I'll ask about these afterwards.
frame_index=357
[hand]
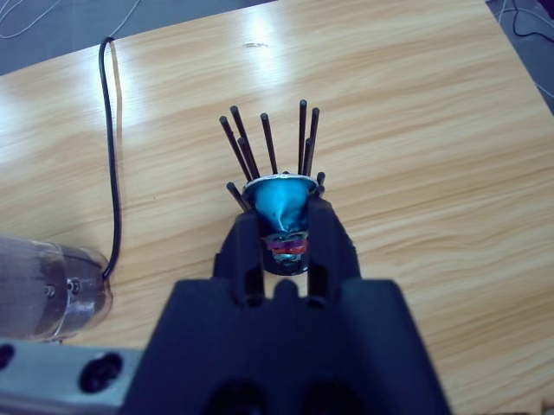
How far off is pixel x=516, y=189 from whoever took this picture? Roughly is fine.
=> 32 centimeters
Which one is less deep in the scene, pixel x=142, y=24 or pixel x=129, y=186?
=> pixel x=129, y=186
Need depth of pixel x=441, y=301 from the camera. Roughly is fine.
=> 29 centimeters
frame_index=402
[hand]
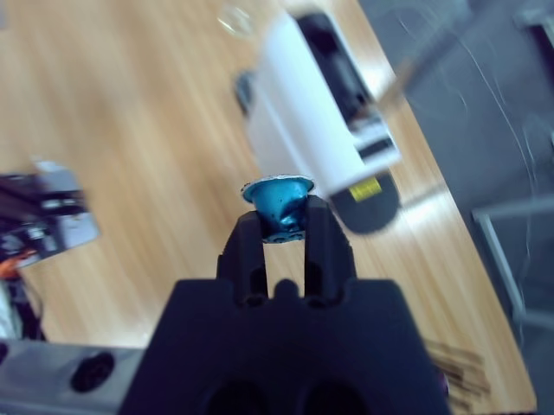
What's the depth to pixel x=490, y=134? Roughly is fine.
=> 191 centimeters
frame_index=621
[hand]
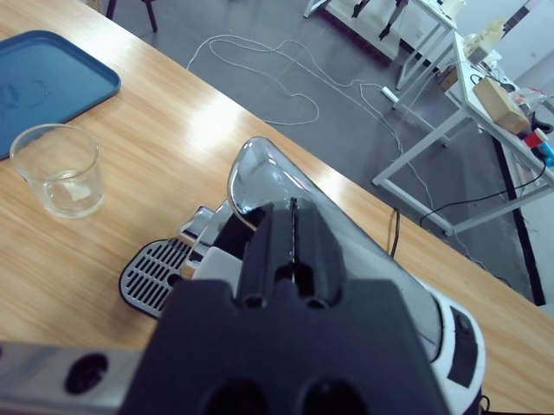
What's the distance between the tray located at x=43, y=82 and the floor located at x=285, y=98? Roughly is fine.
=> 172 centimeters
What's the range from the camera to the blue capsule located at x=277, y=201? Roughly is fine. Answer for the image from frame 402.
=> 11 centimeters
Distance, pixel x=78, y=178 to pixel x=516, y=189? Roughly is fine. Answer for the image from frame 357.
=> 56 centimeters
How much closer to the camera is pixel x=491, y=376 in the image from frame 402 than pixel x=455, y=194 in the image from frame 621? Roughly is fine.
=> 176 centimeters
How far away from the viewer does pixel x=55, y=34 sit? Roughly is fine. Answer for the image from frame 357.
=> 136 centimeters
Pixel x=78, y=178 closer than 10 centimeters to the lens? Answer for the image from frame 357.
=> no
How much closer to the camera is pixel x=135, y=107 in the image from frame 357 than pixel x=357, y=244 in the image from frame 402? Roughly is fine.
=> 15 centimeters
